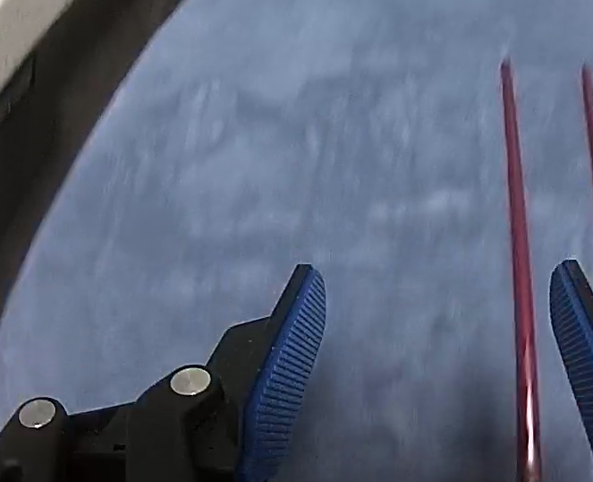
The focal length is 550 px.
Estimate the camera's range to the point at (444, 252).
(a) 0.08 meters
(b) 0.13 meters
(c) 0.22 meters
(d) 0.05 meters
c
Estimate the camera's range to the point at (578, 139).
(a) 0.12 meters
(b) 0.23 meters
(c) 0.88 meters
(d) 0.45 meters
b
Estimate the camera's range to the point at (263, 27).
(a) 0.30 meters
(b) 0.17 meters
a
Estimate the camera's range to the point at (379, 197).
(a) 0.24 meters
(b) 0.48 meters
a
Estimate the camera's range to the point at (453, 341).
(a) 0.31 meters
(b) 0.20 meters
(c) 0.47 meters
(d) 0.13 meters
b
Estimate the camera's range to the point at (29, 170).
(a) 0.32 meters
(b) 0.59 meters
(c) 1.07 meters
(d) 0.18 meters
a
Need depth of the point at (513, 300) from the camera.
(a) 0.21 meters
(b) 0.60 meters
(c) 0.35 meters
a
